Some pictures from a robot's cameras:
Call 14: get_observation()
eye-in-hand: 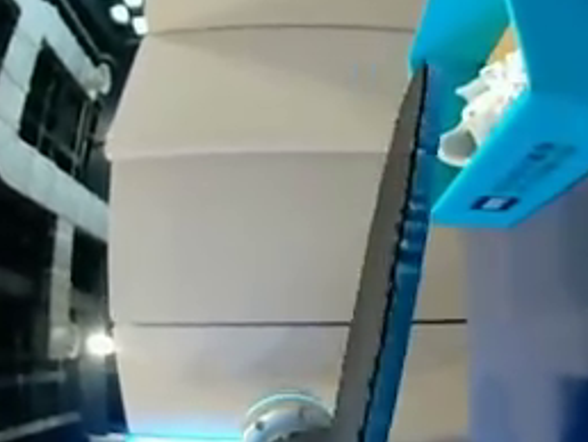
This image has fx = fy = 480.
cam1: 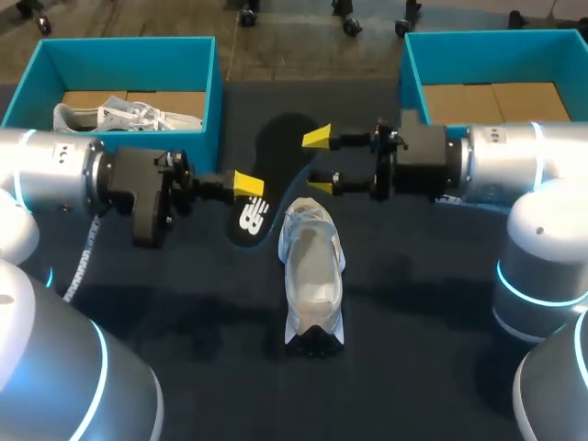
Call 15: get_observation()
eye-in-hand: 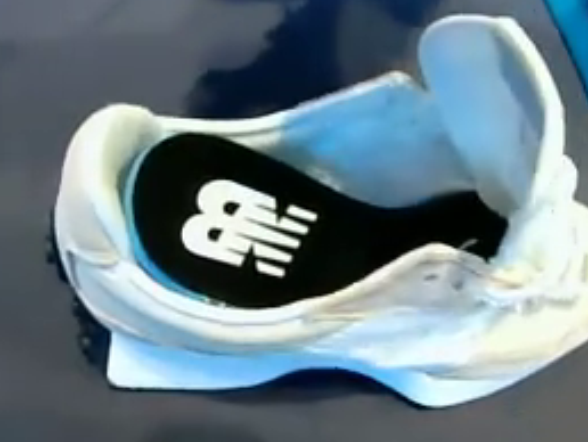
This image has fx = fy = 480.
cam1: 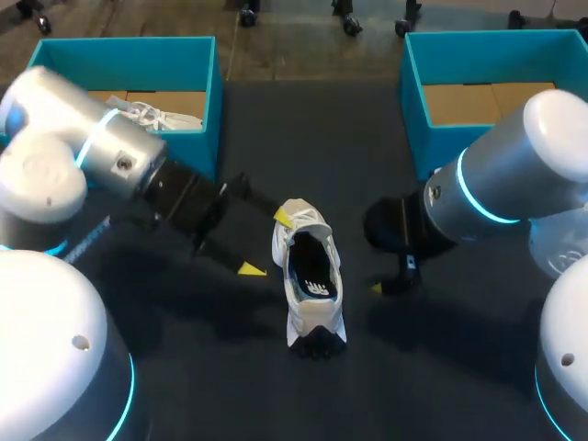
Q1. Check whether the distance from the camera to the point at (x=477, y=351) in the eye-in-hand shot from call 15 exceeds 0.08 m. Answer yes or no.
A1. Yes

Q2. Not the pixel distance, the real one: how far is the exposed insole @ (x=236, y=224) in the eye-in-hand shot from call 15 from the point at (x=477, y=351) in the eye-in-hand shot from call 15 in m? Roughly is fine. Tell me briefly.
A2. Just about 0.1 m.

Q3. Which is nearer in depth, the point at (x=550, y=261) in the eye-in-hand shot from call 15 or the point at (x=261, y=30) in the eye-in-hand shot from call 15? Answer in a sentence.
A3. The point at (x=550, y=261) in the eye-in-hand shot from call 15 is in front.

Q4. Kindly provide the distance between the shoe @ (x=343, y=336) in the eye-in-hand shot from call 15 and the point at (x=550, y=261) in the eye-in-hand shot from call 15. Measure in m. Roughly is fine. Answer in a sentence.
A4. They're about 0.1 m apart.

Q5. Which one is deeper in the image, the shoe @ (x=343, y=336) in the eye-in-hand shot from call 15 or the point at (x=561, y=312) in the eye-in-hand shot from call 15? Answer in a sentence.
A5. The point at (x=561, y=312) in the eye-in-hand shot from call 15 is the more distant one.

